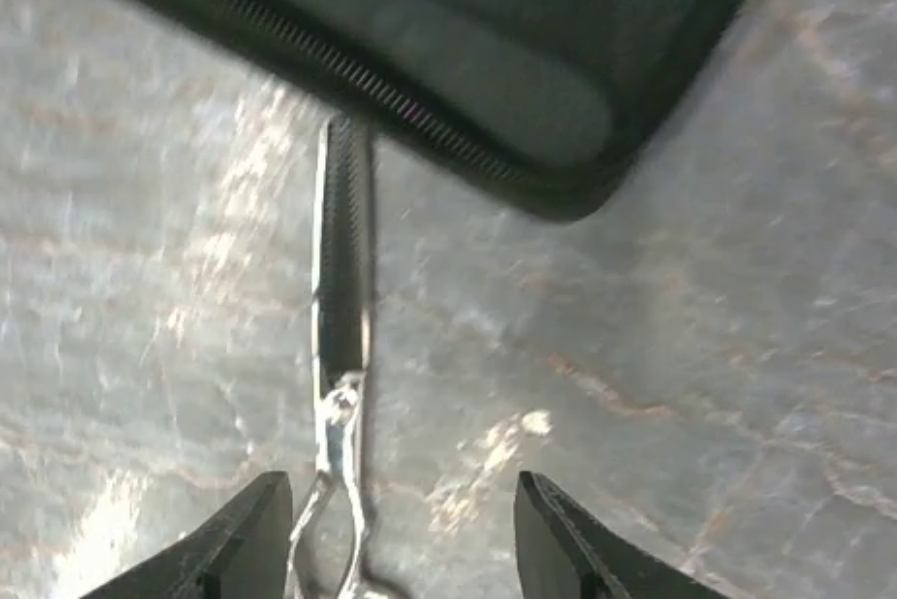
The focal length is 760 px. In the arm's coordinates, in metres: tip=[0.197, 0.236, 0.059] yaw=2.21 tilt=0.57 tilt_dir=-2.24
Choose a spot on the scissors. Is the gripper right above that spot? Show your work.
Scissors: at (345, 156)
Where the gripper would land: (437, 405)
Offset right in the image ≈ -0.021 m
Offset up in the image ≈ 0.062 m
Image right, in the arm's axes = (cos(yaw), sin(yaw)) = (cos(2.21), sin(2.21)) = (-0.597, 0.803)
Image up, in the arm's axes = (-sin(yaw), cos(yaw)) = (-0.803, -0.597)
Move = offset right × image right + offset up × image up = -0.021 × (-0.597, 0.803) + 0.062 × (-0.803, -0.597) = (-0.037, -0.054) m
New position = tip + move = (0.197, 0.236) + (-0.037, -0.054) = (0.160, 0.182) m
Length of the move = √((-0.037)² + (-0.054)²) = 0.065 m
Lined up (within 0.02 m)? 0.065 ≥ 0.02, so no
